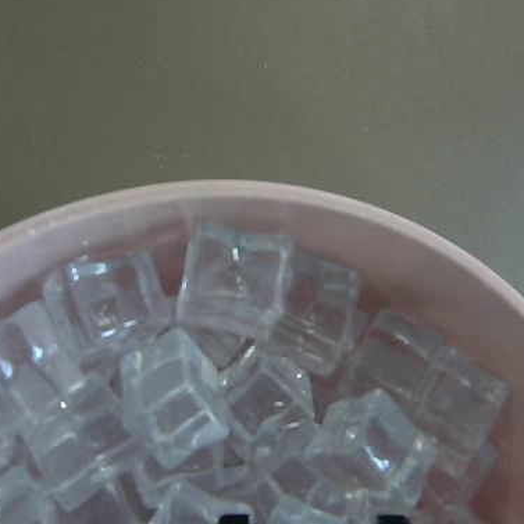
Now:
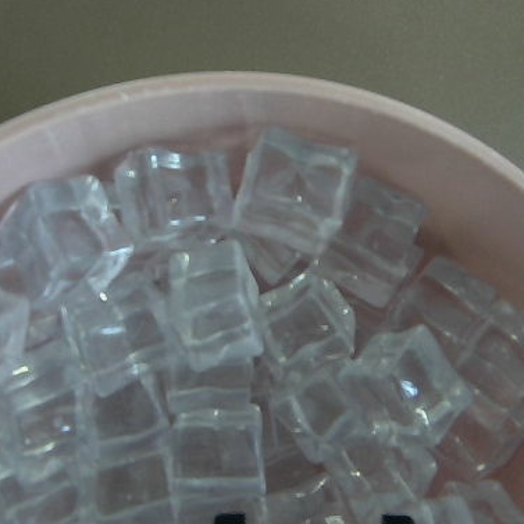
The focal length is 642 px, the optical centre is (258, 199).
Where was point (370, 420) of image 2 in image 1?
[343, 488]
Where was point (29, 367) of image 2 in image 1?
out of view
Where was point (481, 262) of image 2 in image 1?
[422, 314]
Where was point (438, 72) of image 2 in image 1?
[361, 124]
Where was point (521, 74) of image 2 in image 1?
[441, 113]
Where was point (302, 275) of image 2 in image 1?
[251, 349]
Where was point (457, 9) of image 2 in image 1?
[370, 60]
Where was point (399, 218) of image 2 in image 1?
[337, 286]
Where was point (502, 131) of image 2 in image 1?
[431, 169]
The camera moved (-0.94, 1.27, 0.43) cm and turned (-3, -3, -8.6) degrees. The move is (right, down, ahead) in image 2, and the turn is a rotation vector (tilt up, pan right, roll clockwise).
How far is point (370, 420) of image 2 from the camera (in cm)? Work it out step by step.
Match in image 1: (343, 488)
Lens distortion: small
Without the rotation = (343, 488) rotated by (3, 3, 8.6) degrees = (334, 462)
Parallax in y = 462 - 420 = 42 px
Pixels from centre = 462 - 199 = 263 px
Depth = (focal length * move down - pixels from centre * move ahead) / parallax = (642 * 1.27 - 263 * 0.43) / 42 = (815.34 - 113.09) / 42 = 702.25 / 42 = 16.7 cm
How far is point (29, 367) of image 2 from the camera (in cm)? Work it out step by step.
Match in image 1: out of view, so can't triangulate
Depth by eye ≈ 15.2 cm
